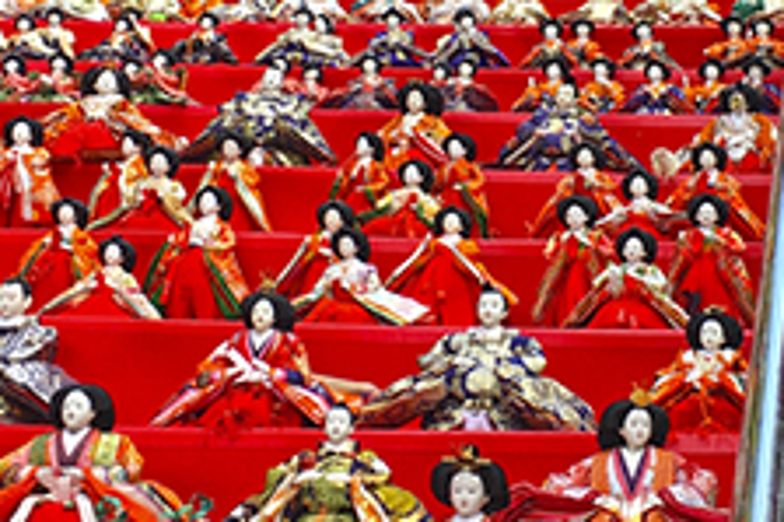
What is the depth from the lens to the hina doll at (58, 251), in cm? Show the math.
Edges: (17, 273), (86, 227)
True span parallel to the image plane ≈ 23.0 cm
Apparent span = √((86 − 17)² + (273 − 227)²) = 83 px
Focal length ≈ 1800 px
Distance from the camera = focal length × true span / apparent span = 1800 × 23.0 / 83 = 498.8 cm
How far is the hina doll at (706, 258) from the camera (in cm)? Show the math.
Edges: (708, 192), (708, 306)
True span parallel to the image plane ≈ 29.9 cm
Apparent span = 306 − 192 = 114 px
Distance from the camera = focal length × true span / apparent span = 1800 × 29.9 / 114 = 472.1 cm
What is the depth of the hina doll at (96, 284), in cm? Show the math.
Edges: (39, 310), (159, 310)
True span parallel to the image plane ≈ 31.4 cm
Apparent span = 159 − 39 = 120 px
Distance from the camera = focal length × true span / apparent span = 1800 × 31.4 / 120 = 471.0 cm
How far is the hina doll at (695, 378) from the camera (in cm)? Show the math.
Edges: (708, 307), (708, 433)
True span parallel to the image plane ≈ 27.3 cm
Apparent span = 433 − 307 = 126 px
Distance from the camera = focal length × true span / apparent span = 1800 × 27.3 / 126 = 390.0 cm
